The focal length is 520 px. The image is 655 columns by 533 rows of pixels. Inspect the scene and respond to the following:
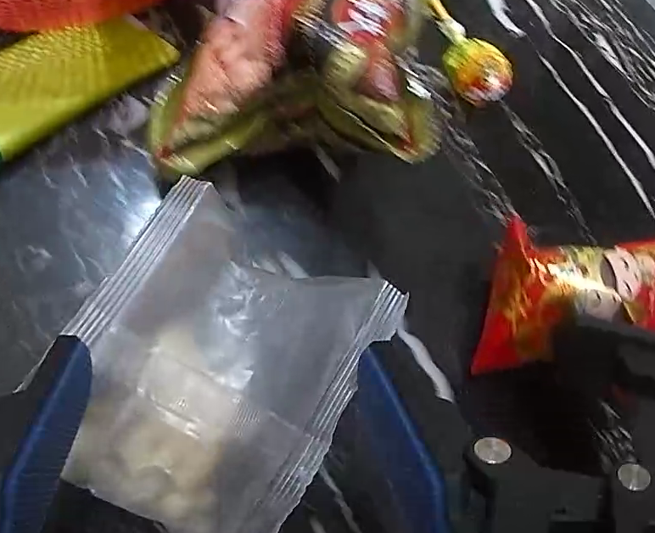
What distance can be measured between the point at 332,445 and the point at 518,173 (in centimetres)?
13.3

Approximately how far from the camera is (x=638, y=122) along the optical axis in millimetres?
249

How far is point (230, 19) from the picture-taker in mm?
151

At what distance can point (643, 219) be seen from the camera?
217 millimetres

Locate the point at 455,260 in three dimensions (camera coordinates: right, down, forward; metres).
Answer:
(0.045, -0.001, 0.180)

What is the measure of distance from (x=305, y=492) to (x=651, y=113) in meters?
0.28

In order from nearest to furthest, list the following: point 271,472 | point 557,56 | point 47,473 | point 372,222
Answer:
point 47,473 < point 271,472 < point 372,222 < point 557,56

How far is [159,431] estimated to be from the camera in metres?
0.13

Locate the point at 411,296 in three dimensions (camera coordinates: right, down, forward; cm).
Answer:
(2.8, 1.0, 17.0)

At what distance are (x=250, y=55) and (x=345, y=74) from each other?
1.18 inches

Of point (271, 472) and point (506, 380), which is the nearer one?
point (271, 472)

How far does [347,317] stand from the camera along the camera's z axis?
0.525 feet

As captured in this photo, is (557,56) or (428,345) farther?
(557,56)

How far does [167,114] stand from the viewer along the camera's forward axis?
0.498 feet

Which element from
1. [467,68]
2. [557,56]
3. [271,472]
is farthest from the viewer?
[557,56]

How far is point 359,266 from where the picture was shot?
0.559 ft

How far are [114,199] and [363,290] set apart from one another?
0.09 m

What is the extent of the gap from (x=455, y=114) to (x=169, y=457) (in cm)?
17.1

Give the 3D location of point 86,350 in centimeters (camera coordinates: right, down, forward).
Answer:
(-5.4, 2.0, 10.9)

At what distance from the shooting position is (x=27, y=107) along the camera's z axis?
0.15 metres

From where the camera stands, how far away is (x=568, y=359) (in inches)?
5.52

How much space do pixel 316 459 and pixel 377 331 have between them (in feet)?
0.14
